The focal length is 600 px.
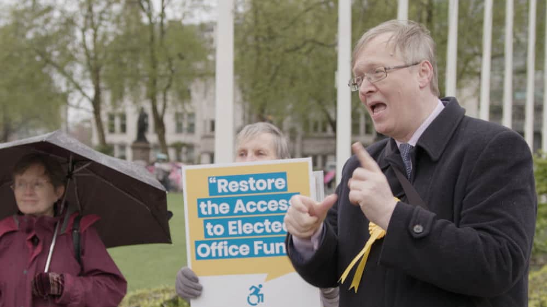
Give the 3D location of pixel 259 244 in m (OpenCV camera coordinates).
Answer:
(-0.07, 0.44, 2.86)

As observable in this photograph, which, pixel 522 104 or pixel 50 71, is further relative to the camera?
pixel 522 104

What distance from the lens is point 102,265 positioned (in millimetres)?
3115

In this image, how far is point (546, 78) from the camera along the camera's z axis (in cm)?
1449

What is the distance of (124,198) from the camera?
3.51 meters

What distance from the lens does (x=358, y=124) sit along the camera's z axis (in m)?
47.5

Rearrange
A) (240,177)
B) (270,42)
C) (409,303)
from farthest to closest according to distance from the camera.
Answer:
(270,42)
(240,177)
(409,303)

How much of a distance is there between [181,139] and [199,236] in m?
56.8

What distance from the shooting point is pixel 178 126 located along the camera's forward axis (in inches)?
2311

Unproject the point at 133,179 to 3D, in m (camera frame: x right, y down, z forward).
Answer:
(-0.79, 0.15, 3.36)

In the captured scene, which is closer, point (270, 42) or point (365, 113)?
point (270, 42)

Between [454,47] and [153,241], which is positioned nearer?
[153,241]

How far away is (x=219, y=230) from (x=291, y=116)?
29550mm

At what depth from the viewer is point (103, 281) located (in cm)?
309

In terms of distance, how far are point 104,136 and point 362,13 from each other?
20.3m

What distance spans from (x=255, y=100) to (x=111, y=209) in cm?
2014

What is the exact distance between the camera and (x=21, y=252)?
3.03 m

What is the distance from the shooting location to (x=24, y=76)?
3047 centimetres

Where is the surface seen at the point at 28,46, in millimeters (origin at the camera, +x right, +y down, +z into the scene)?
(-12276, -5351, 30016)

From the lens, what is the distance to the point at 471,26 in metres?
23.4

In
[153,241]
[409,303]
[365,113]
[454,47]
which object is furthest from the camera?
[365,113]

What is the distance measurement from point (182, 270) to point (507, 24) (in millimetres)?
10705

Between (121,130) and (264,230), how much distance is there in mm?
58770
